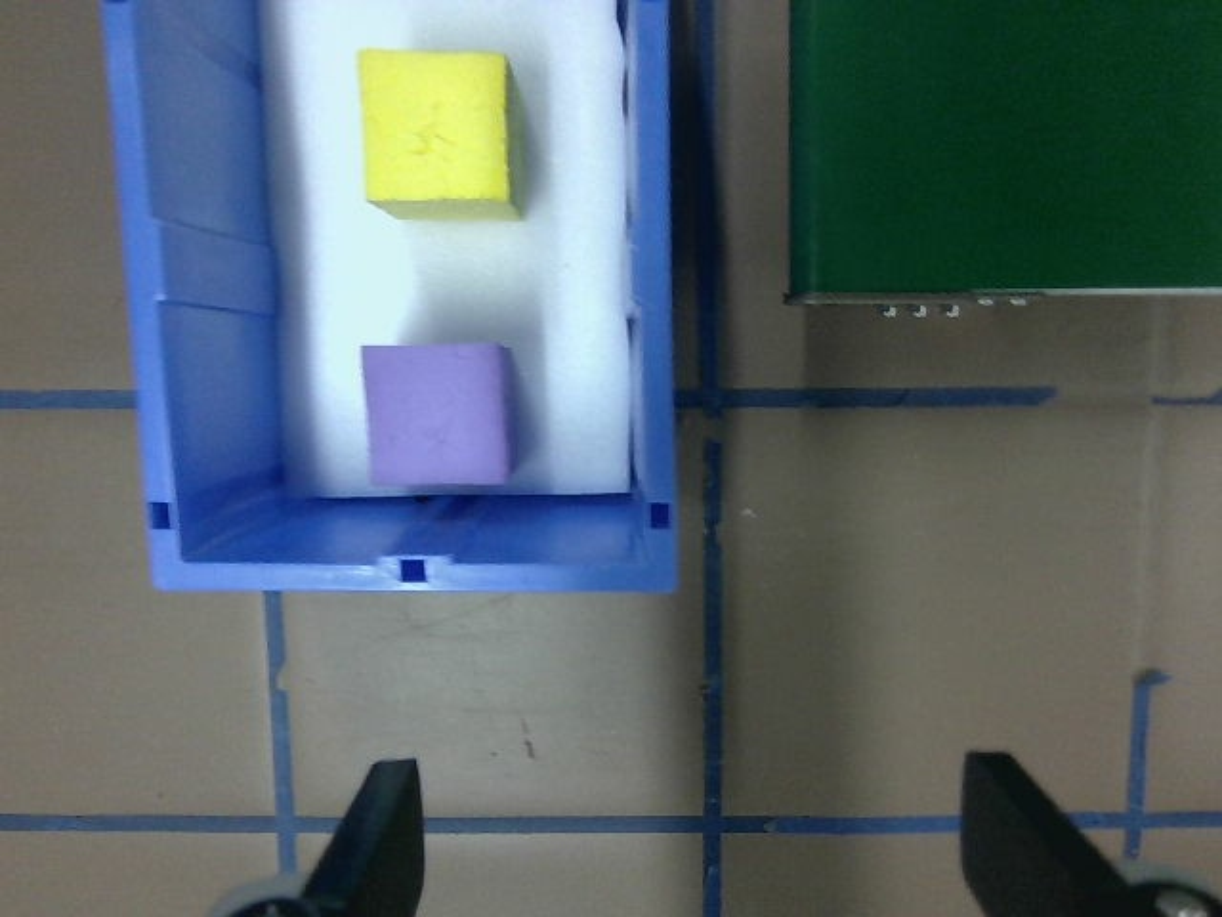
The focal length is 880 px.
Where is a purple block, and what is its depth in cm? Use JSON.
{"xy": [442, 413], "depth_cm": 37.8}
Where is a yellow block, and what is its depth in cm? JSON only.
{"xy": [438, 128], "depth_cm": 36.4}
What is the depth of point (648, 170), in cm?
32.2
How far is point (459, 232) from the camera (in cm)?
42.7
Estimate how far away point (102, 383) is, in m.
0.47
